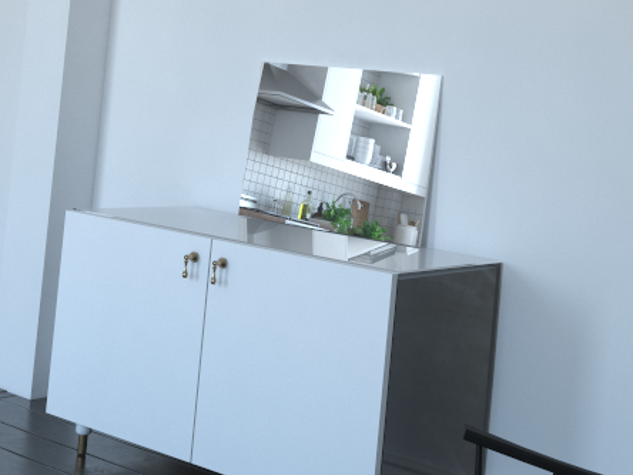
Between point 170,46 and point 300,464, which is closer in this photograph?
point 300,464

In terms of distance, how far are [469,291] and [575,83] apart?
22.5 ft

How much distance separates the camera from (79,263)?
3.82 metres

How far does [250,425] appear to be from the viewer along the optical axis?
3.43 m

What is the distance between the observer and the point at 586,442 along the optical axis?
346 cm

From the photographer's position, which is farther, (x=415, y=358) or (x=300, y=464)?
(x=415, y=358)

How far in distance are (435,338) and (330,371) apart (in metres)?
6.78

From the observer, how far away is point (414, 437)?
9.79 metres

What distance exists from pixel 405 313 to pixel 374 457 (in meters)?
6.64

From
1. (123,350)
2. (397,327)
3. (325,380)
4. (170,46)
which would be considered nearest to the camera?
(325,380)

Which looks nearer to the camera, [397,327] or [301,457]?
[301,457]

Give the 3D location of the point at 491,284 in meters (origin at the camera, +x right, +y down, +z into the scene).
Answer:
(1.41, 0.37, 10.32)

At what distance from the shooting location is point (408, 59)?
3743mm

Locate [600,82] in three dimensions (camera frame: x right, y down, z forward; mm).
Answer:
(770, -418, 3372)

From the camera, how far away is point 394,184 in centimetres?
375

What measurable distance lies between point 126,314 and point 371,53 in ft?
3.50

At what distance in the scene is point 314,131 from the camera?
394 centimetres

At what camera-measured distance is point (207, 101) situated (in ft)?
13.9

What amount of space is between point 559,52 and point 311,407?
1.17 m

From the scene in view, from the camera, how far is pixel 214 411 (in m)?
3.50

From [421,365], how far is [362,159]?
6.20 meters

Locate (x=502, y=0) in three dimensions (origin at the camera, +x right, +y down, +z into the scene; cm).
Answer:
(53, -67, 354)

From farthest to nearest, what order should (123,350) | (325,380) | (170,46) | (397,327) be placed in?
(397,327) > (170,46) > (123,350) > (325,380)
